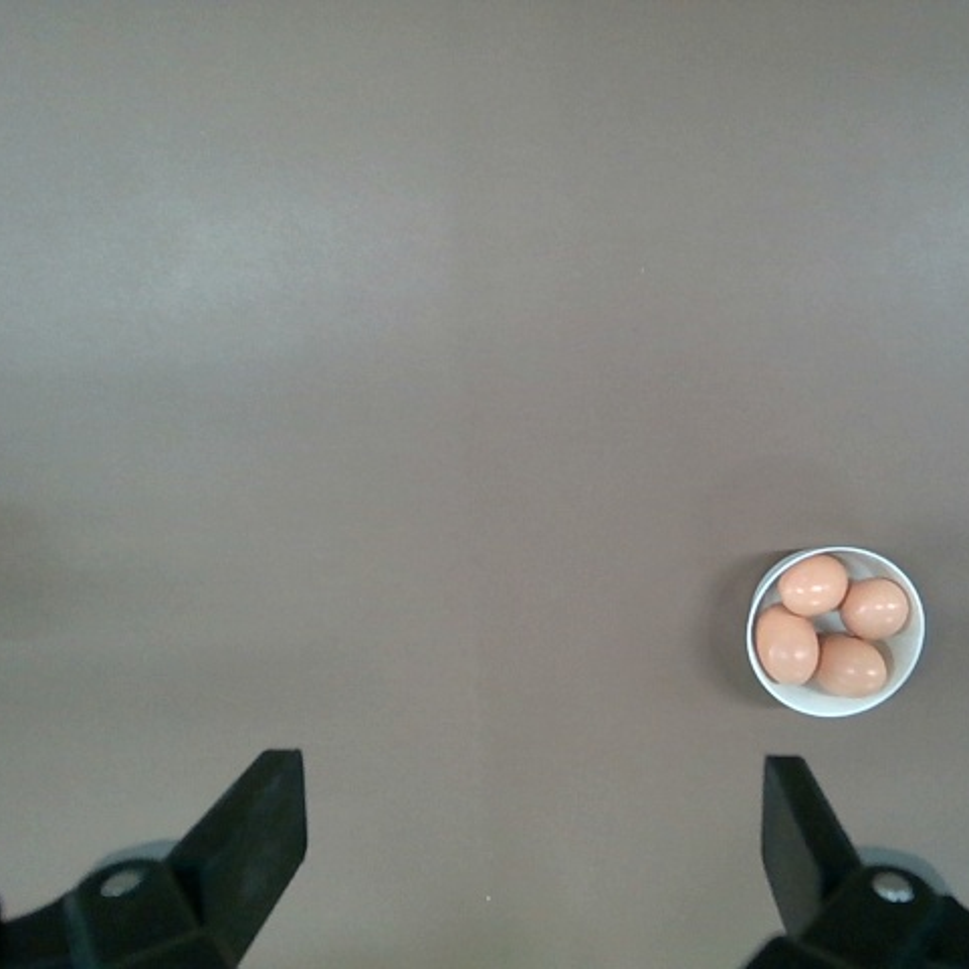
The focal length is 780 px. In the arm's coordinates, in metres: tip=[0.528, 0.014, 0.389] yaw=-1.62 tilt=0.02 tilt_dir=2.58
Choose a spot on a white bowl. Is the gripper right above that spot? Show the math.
White bowl: pixel (903, 647)
Where the gripper would land: (577, 498)
Error right in the image ≈ 0.222 m
Error up in the image ≈ -0.101 m
Image right, in the arm's axes = (cos(yaw), sin(yaw)) = (cos(-1.62), sin(-1.62)) = (-0.049, -0.999)
Image up, in the arm's axes = (-sin(yaw), cos(yaw)) = (0.999, -0.049)
Move = error right · image right + error up · image up = 0.222 · (-0.049, -0.999) + (-0.101) · (0.999, -0.049) = (-0.112, -0.217) m
New position = tip + move = (0.528, 0.014) + (-0.112, -0.217) = (0.416, -0.203) m
Length of the move = √((-0.112)² + (-0.217)²) = 0.244 m
Lined up (within 0.02 m)? 0.244 ≥ 0.02, so no
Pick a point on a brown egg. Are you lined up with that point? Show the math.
Brown egg: pixel (850, 671)
Where the gripper would land: (577, 498)
Error right in the image ≈ 0.181 m
Error up in the image ≈ -0.110 m
Image right, in the arm's axes = (cos(yaw), sin(yaw)) = (cos(-1.62), sin(-1.62)) = (-0.049, -0.999)
Image up, in the arm's axes = (-sin(yaw), cos(yaw)) = (0.999, -0.049)
Move = error right · image right + error up · image up = 0.181 · (-0.049, -0.999) + (-0.110) · (0.999, -0.049) = (-0.119, -0.175) m
New position = tip + move = (0.528, 0.014) + (-0.119, -0.175) = (0.409, -0.161) m
Length of the move = √((-0.119)² + (-0.175)²) = 0.212 m
Lined up (within 0.02 m)? 0.212 ≥ 0.02, so no
